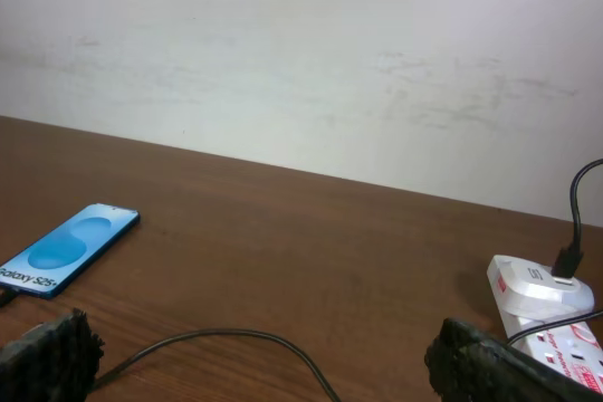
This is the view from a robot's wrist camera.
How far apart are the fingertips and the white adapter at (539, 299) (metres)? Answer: Distance is 0.322 metres.
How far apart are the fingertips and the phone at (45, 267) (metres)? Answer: Distance is 0.346 metres.
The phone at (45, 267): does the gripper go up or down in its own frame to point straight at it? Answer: It's down.
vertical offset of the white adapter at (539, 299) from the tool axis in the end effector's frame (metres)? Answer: Move 0.136 metres down.
